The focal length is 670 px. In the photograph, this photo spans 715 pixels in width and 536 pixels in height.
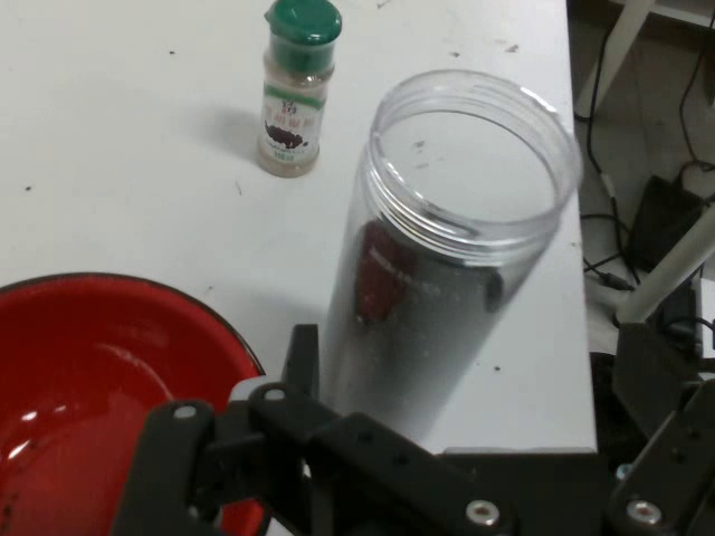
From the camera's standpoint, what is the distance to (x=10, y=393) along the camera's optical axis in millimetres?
287

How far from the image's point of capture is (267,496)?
0.14m

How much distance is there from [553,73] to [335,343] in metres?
0.32

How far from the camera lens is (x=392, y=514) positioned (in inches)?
4.05

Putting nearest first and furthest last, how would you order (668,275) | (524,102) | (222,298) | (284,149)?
1. (524,102)
2. (222,298)
3. (284,149)
4. (668,275)

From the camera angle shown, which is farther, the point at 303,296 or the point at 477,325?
the point at 303,296

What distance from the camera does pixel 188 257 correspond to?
36.6cm

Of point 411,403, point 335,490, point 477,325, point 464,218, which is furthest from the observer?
point 411,403

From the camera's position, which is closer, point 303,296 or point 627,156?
point 303,296

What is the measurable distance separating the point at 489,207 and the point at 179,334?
15.1 cm

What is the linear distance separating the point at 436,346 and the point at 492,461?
125 mm

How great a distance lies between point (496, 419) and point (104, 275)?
198 millimetres

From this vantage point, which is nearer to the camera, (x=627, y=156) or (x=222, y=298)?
(x=222, y=298)

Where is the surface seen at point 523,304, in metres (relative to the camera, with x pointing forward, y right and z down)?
(0.380, 0.093, 0.021)

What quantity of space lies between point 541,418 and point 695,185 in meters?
1.05

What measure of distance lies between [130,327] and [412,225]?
154 mm

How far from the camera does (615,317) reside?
1.04 m

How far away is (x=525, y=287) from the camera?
1.269 feet

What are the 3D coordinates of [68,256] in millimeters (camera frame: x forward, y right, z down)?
(356, -151, -6)

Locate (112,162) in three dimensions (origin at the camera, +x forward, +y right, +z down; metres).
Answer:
(0.395, -0.143, -0.061)

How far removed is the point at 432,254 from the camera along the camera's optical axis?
197 mm

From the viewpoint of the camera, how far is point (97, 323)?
28.9 centimetres

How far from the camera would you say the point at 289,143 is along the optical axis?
0.39 m
